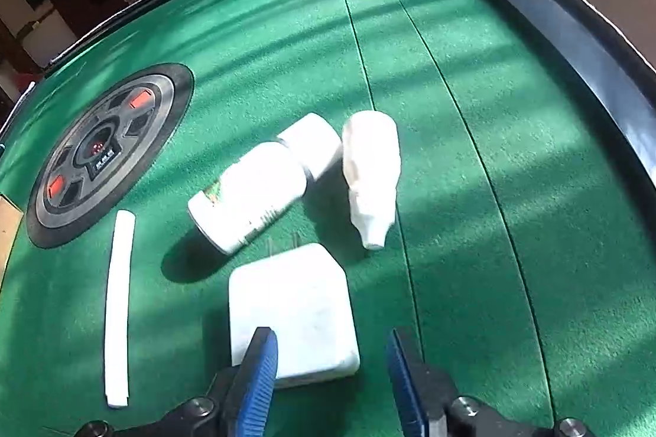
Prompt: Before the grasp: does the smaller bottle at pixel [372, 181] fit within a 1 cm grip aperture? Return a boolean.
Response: False

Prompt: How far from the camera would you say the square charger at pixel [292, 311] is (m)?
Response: 0.135 m.

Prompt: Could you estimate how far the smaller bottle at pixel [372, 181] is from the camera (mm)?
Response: 158 mm.

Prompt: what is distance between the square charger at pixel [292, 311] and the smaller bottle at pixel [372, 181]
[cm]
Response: 6.6 cm.

